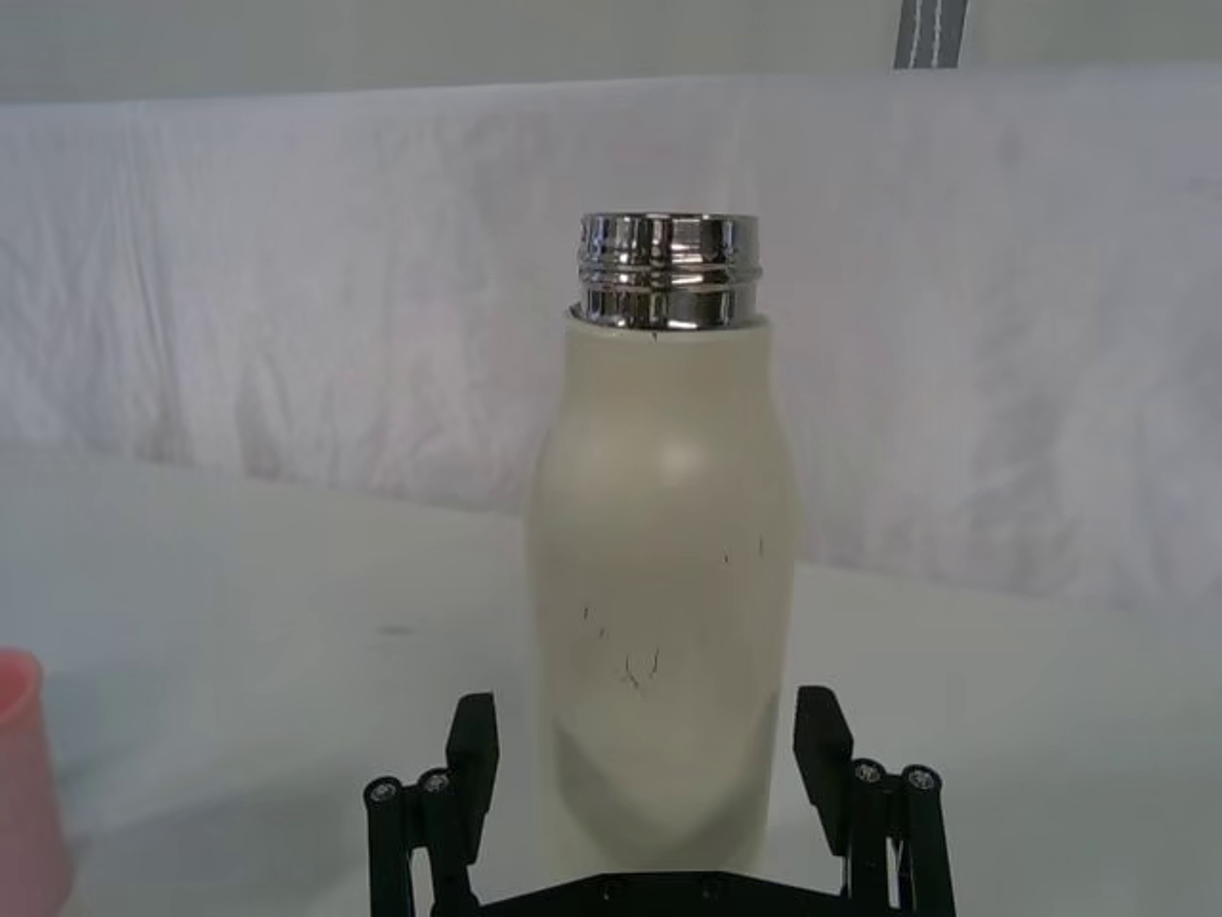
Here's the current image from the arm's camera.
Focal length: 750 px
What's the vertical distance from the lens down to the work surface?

About 0.23 m

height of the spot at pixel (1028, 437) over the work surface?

About 0.08 m

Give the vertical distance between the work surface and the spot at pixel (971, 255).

About 0.20 m

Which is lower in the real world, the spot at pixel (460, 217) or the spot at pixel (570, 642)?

The spot at pixel (570, 642)

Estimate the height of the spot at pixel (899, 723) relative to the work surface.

About 0.00 m

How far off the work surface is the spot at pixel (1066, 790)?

About 0.00 m

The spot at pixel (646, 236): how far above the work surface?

About 0.22 m

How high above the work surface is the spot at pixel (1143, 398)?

About 0.11 m

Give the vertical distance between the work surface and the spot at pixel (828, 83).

About 0.30 m

